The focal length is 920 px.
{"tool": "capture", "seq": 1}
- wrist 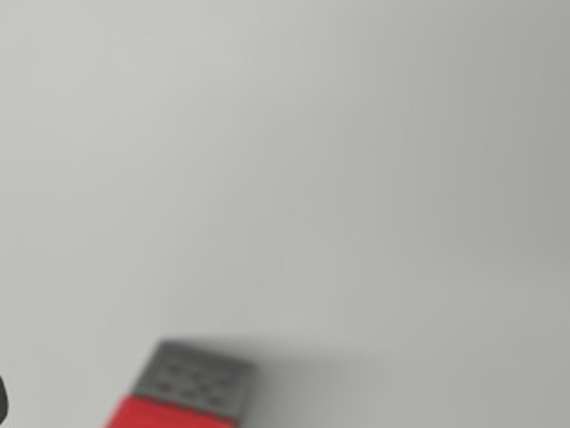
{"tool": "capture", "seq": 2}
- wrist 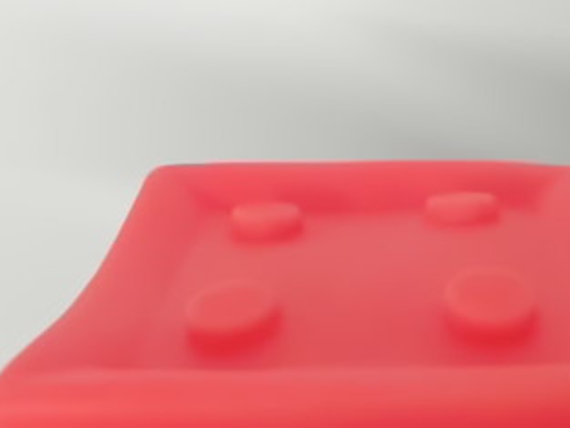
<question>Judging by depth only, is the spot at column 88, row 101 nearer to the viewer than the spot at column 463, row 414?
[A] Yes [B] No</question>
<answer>[B] No</answer>
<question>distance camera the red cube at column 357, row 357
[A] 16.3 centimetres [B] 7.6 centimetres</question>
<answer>[B] 7.6 centimetres</answer>
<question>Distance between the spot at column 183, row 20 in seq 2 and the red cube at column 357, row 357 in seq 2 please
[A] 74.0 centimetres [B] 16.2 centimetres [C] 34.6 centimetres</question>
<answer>[B] 16.2 centimetres</answer>
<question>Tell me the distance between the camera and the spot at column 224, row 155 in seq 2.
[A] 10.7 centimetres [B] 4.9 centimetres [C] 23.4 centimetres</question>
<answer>[C] 23.4 centimetres</answer>
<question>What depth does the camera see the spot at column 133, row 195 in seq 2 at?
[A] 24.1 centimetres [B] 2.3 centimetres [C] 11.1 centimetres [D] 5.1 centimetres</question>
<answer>[A] 24.1 centimetres</answer>
